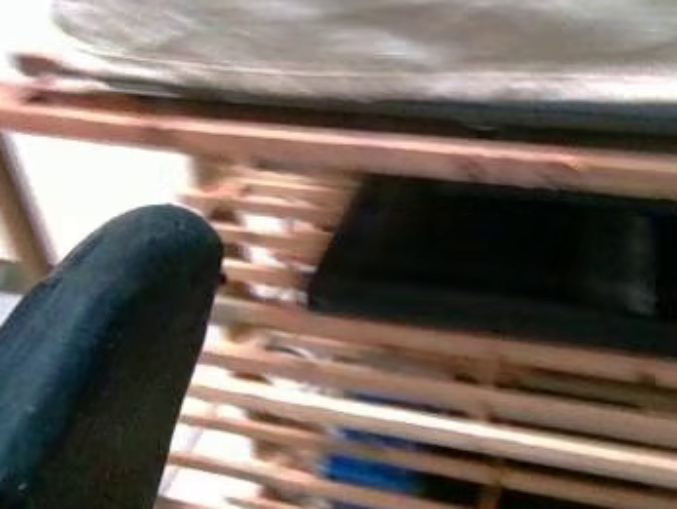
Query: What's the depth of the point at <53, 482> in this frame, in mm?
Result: 65 mm.
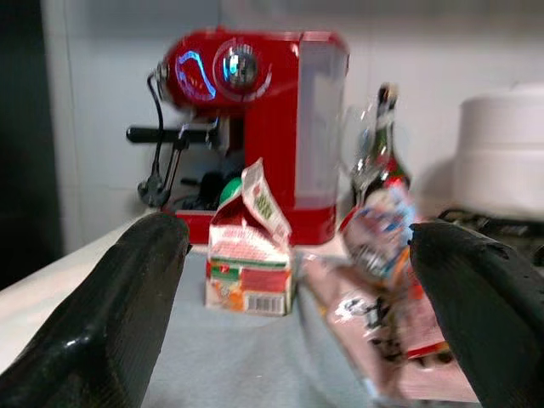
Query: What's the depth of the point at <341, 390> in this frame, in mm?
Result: 185 mm.
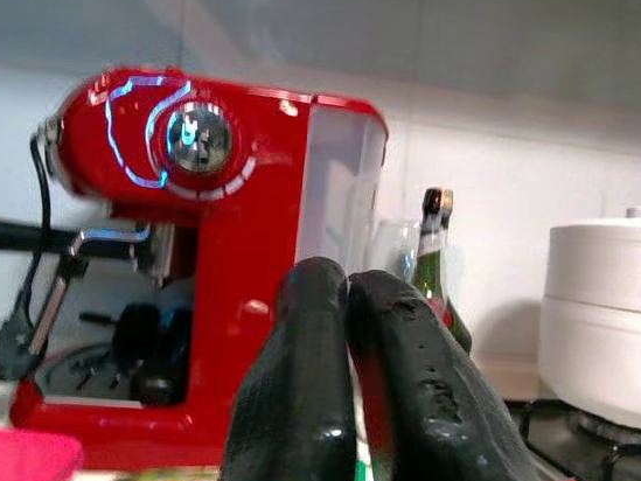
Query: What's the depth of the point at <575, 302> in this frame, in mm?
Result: 434 mm.
